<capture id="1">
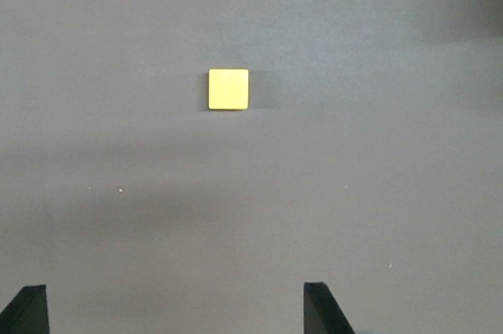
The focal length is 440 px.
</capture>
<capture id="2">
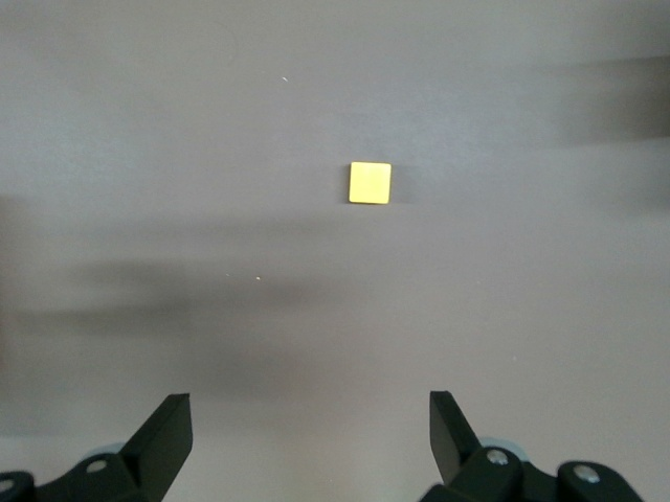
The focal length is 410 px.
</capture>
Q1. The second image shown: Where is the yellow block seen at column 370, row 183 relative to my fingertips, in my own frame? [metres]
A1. 0.056 metres to the right, 0.105 metres up and 0.356 metres forward.

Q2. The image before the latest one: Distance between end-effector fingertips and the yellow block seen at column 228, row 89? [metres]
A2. 0.399 metres.

